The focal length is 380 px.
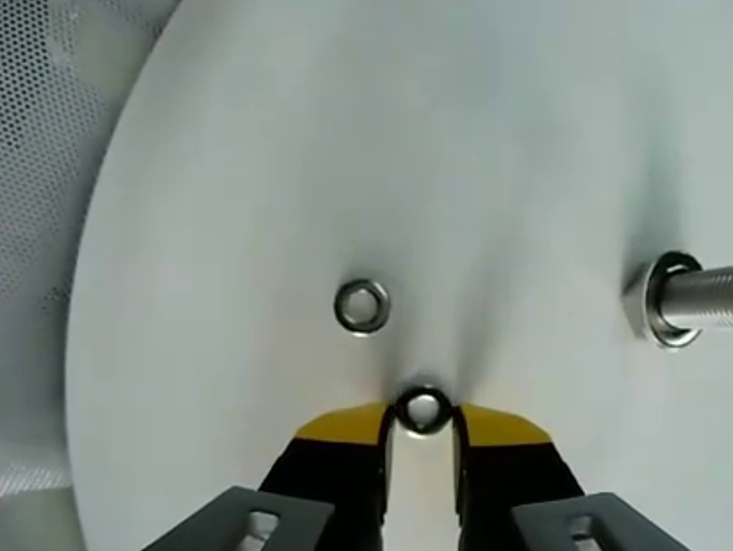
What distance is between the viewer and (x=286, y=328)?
132mm

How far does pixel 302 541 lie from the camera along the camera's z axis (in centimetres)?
5.1

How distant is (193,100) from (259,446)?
0.15 meters

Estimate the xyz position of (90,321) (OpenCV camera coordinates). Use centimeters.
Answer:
(-13.2, 2.5, 14.4)

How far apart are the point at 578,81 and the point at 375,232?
0.355ft

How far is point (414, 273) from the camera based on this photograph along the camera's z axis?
12.8 centimetres

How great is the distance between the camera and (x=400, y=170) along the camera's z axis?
0.432ft

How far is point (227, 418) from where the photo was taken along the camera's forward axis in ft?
0.43

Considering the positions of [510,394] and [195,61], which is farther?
[195,61]

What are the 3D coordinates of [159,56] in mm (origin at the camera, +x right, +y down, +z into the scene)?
(-111, -109, 151)

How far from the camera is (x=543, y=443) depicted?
0.08m

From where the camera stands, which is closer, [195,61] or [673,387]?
[673,387]

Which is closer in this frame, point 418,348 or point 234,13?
point 418,348

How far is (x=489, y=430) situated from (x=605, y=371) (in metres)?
0.06

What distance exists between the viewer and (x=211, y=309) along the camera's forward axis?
0.447 ft

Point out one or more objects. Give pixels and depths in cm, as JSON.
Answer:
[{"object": "washer", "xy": [423, 407], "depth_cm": 12.3}, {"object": "upright bolt", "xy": [721, 293], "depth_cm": 7.1}, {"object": "worktop", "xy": [535, 74], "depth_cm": 12.8}]

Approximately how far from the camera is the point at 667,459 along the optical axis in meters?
0.11

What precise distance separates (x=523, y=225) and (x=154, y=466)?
0.18 metres
